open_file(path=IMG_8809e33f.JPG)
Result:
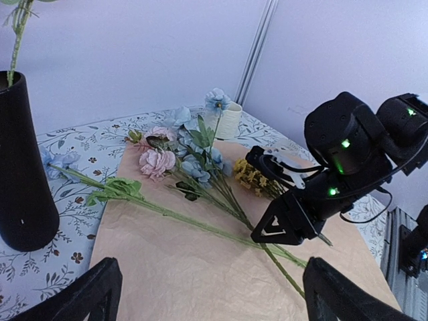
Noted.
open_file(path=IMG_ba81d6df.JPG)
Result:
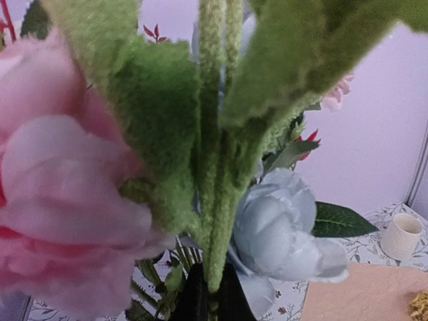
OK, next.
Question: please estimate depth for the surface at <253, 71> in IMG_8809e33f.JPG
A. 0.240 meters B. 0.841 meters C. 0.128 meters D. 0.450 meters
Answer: B.

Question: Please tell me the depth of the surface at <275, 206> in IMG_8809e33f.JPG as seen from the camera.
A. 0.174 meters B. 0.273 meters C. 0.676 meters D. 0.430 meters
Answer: B.

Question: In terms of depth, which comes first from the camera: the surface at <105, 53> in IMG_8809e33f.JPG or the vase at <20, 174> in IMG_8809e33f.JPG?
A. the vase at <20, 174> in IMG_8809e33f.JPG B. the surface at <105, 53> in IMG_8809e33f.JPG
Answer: A.

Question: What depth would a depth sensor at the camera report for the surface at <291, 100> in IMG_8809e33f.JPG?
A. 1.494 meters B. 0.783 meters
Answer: B.

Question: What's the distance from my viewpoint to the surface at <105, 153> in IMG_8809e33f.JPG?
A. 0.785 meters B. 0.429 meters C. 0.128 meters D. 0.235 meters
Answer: B.

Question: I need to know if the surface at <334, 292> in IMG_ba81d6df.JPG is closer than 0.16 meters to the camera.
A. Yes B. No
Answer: B.

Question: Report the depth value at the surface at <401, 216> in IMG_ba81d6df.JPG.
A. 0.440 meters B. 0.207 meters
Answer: A.

